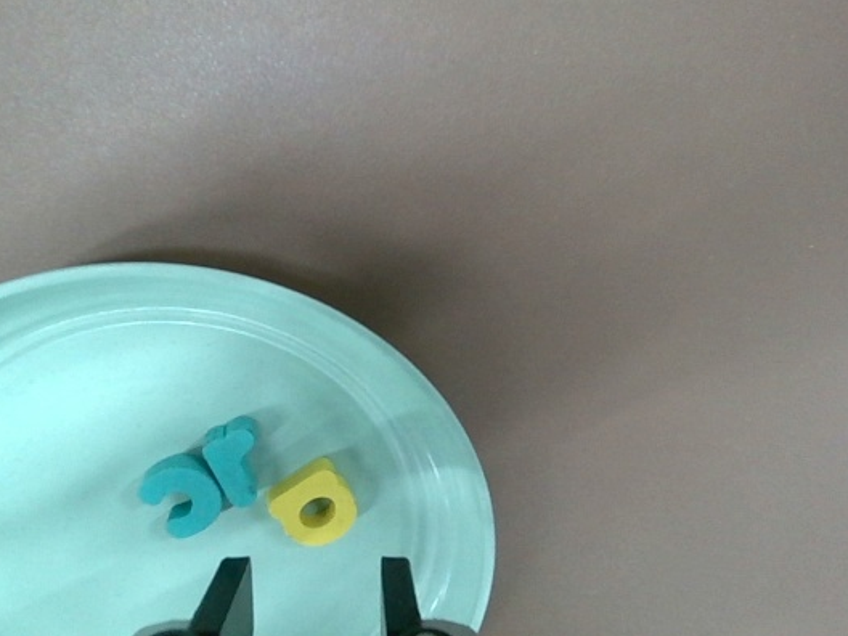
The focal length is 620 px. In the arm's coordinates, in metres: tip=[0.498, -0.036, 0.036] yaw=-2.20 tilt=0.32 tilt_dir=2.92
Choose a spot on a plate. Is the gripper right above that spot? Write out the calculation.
Plate: pixel (0, 431)
Going straight down, the gripper lands at: (306, 516)
Offset right in the picture ~ -0.086 m
Offset up in the picture ~ 0.034 m
Picture right, in the arm's axes = (cos(yaw), sin(yaw)) = (cos(-2.20), sin(-2.20)) = (-0.589, -0.808)
Picture up, in the arm's axes = (-sin(yaw), cos(yaw)) = (0.808, -0.589)
Move = offset right * picture right + offset up * picture up = -0.086 * (-0.589, -0.808) + 0.034 * (0.808, -0.589) = (0.078, 0.049) m
Target = tip + move = (0.498, -0.036) + (0.078, 0.049) = (0.576, 0.013) m
Distance to move = sqrt(0.078**2 + 0.049**2) = 0.092 m
Lined up (within 0.02 m)? 0.092 >= 0.02, so no
